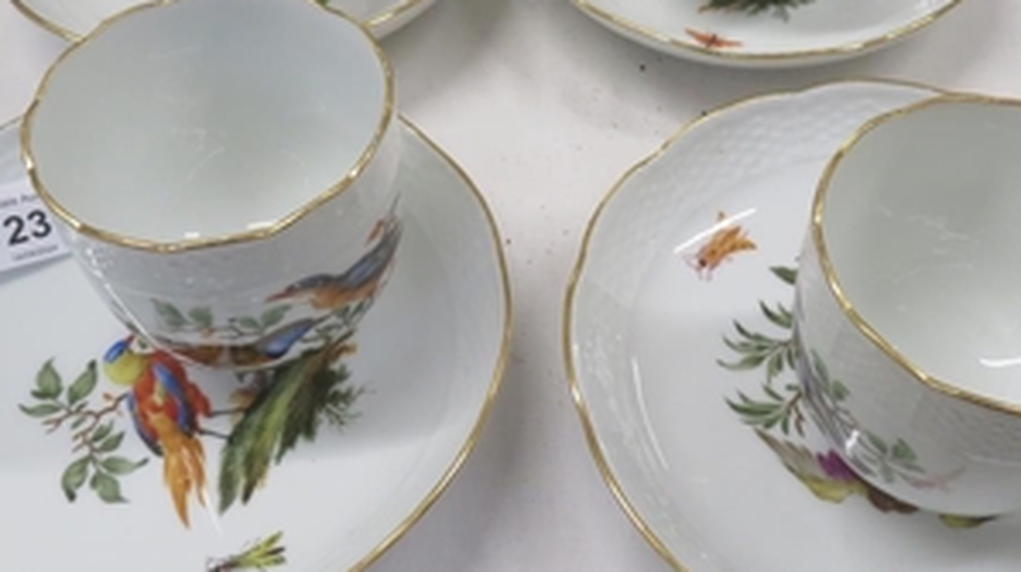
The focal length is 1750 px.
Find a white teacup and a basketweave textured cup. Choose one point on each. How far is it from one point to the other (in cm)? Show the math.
White teacup: pixel (1015, 309), depth ≈ 35.2 cm
Basketweave textured cup: pixel (224, 172), depth ≈ 37.1 cm
Offset in the image plane ≈ 16.6 cm
Depth offset = 37.1 - 35.2 = 1.9 cm
Straight-line distance = sqrt(offset in the image plane^2 + depth offset^2) = sqrt(16.6^2 + 1.9^2) = 16.7 cm
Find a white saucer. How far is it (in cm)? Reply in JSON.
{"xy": [32, 399], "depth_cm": 34.1}
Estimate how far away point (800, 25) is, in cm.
40.3
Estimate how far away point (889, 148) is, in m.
0.331
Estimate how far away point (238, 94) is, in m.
0.363
